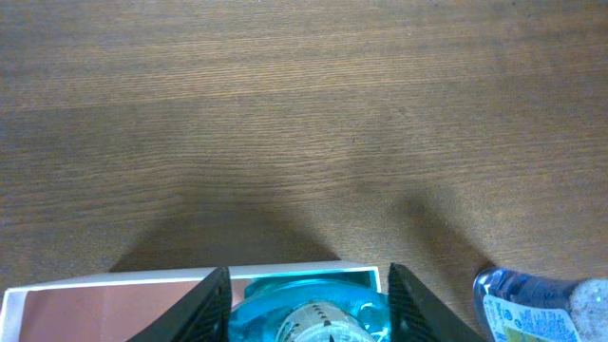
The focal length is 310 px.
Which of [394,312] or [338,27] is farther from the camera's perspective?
[338,27]

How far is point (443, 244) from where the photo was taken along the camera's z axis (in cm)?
26.9

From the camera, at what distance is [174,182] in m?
0.265

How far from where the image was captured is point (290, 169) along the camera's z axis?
0.275 metres

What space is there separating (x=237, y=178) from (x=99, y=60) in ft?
0.572

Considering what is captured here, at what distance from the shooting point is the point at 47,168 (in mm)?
260

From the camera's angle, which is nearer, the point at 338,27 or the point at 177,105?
the point at 177,105

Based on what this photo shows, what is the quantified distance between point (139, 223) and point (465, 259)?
0.280 metres

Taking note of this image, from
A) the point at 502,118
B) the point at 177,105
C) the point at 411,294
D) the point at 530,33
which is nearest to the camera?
the point at 411,294

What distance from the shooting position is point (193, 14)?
30.7 cm

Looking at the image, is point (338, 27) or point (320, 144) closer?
point (320, 144)

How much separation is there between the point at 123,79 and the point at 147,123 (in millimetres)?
51

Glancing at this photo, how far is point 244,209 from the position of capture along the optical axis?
0.865 ft

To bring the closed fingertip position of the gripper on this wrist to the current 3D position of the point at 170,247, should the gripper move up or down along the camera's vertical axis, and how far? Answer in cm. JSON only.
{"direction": "down", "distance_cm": 2.9}

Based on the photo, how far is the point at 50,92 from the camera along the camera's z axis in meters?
0.276

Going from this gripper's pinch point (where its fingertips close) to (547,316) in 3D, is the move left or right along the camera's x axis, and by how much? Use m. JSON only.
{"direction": "right", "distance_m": 0.151}

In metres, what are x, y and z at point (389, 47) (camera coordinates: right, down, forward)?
(0.090, -0.125, 0.315)

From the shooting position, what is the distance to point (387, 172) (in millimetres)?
281

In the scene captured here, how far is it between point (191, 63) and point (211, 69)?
2.0 centimetres

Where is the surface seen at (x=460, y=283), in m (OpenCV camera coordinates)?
(0.136, 0.097, 0.262)

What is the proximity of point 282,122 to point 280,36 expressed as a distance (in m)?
0.092

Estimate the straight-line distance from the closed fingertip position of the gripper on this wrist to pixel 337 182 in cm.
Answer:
18.5

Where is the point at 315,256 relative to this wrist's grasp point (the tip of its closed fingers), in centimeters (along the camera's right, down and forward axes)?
(1.2, 3.7, 16.4)

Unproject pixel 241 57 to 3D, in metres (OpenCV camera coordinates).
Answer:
(-0.058, -0.109, 0.299)

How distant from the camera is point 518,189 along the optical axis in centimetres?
28.8

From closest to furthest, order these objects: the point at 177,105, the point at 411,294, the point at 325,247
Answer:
1. the point at 411,294
2. the point at 325,247
3. the point at 177,105

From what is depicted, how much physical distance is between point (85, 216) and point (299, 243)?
0.179m
